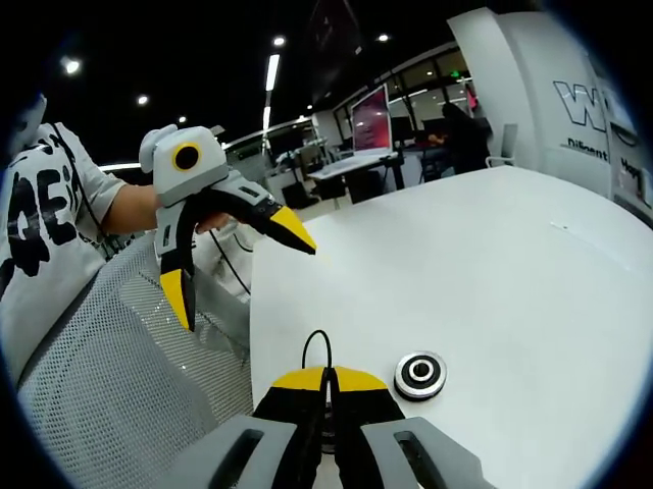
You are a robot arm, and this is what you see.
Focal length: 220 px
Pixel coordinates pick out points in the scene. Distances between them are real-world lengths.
Operator: The spot at (213,146) is how far from the spot at (304,186)?
Robot: 323 cm
Operator: How far is the spot at (167,231) from the spot at (303,319)?
Robot: 18 cm
Operator: If I'm looking through this camera, how far away is the spot at (167,231)?
Robot: 15 cm
Operator: So how far away from us is the spot at (304,186) in this picture?
Robot: 321 cm
Operator: 80 cm: is the spot at (435,187) farther than that from the camera? Return a boolean.
Robot: false
Operator: Please tell me the depth of the spot at (246,139) as seen from the camera.
Robot: 367 cm
Operator: Taking depth into account, what's the distance between the spot at (246,139) and the spot at (435,187)?
Robot: 431 cm
